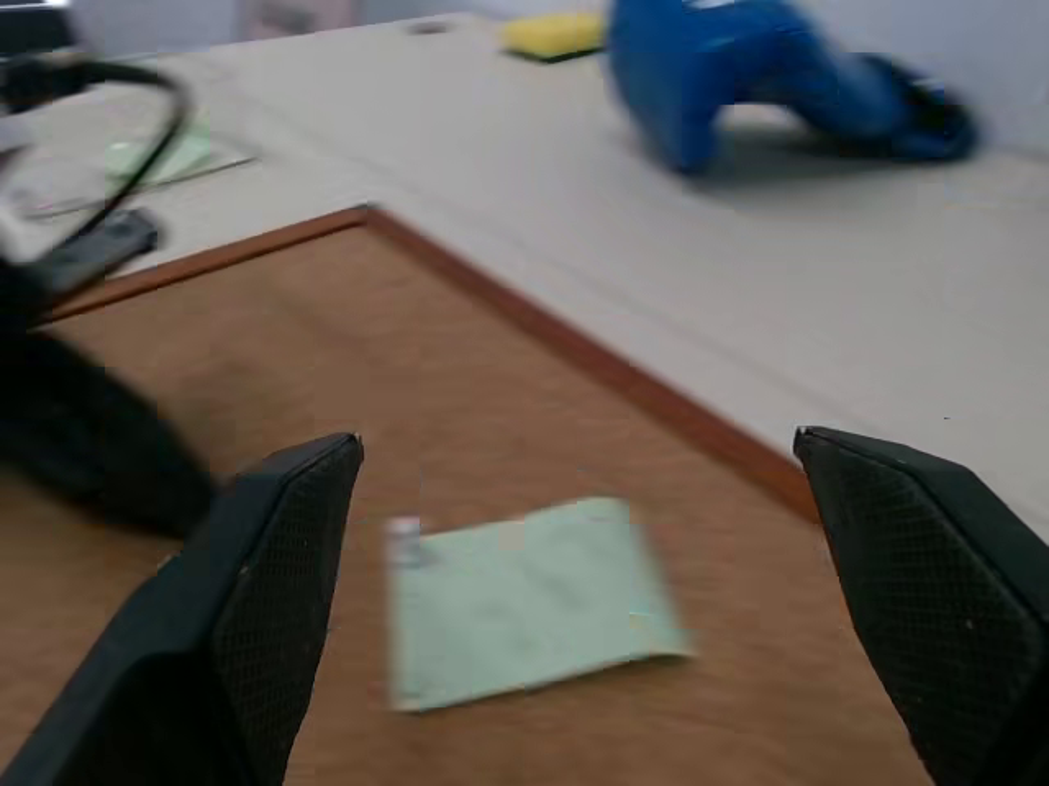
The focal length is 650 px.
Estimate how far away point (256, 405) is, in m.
0.227
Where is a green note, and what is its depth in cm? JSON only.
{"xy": [548, 596], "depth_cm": 17.0}
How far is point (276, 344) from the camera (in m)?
0.257
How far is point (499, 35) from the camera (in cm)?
74.6
